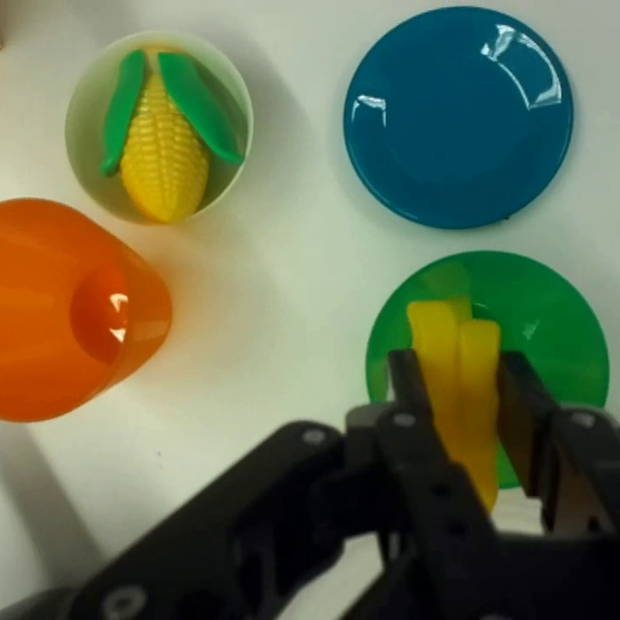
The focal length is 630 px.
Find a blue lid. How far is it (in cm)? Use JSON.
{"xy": [459, 120], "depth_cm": 27.5}
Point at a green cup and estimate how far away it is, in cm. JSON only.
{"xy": [558, 319], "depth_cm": 20.3}
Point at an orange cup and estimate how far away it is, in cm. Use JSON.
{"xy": [15, 294], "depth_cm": 25.8}
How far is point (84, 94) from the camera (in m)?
0.252
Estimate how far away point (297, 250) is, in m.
0.286
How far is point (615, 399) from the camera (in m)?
0.271
